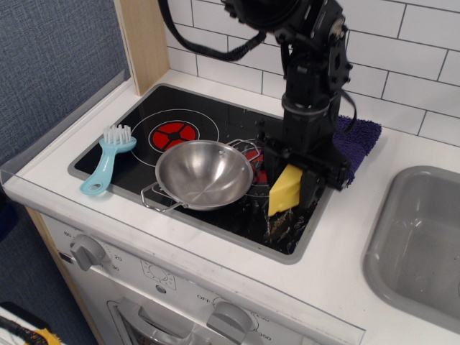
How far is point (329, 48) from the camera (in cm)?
31.5
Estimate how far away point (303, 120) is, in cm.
36.7
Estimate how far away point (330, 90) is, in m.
0.347
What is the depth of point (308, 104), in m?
0.356
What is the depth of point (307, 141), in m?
0.378
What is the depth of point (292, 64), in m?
0.344
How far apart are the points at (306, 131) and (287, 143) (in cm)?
2.9
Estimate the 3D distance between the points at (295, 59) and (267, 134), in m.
0.103
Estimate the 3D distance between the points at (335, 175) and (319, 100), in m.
0.071
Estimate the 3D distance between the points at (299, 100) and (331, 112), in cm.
4.1
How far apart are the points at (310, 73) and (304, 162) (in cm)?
9.3
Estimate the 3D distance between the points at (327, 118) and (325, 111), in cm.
1.1
